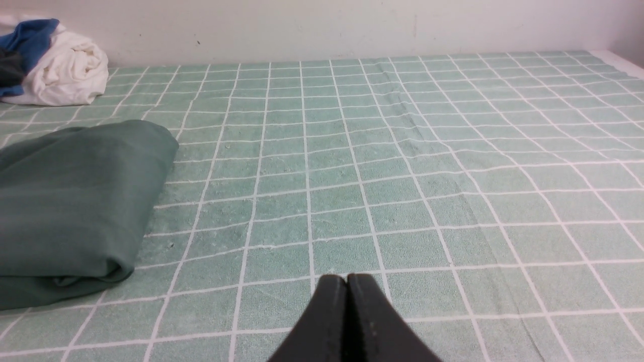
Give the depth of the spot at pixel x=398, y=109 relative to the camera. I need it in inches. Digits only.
22.7
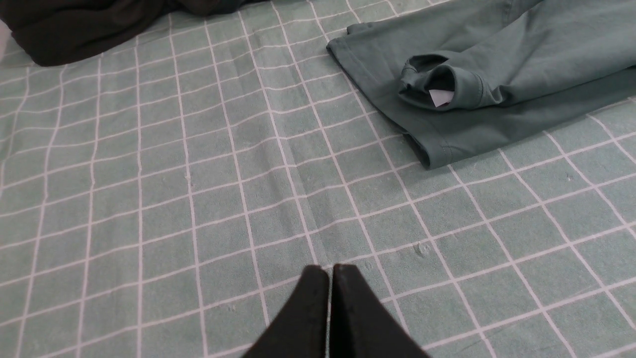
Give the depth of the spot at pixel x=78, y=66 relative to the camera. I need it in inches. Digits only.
23.2
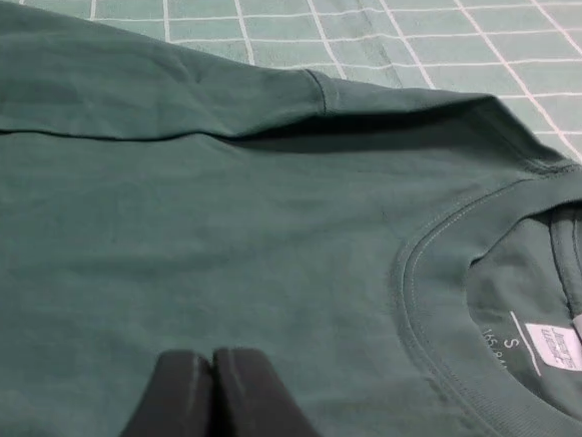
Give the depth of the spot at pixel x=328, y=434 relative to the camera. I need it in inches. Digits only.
12.0
